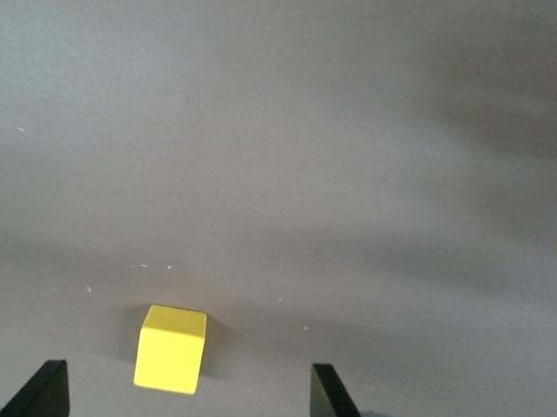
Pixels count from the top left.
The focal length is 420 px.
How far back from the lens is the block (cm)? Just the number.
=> 32.1
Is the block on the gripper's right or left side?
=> left
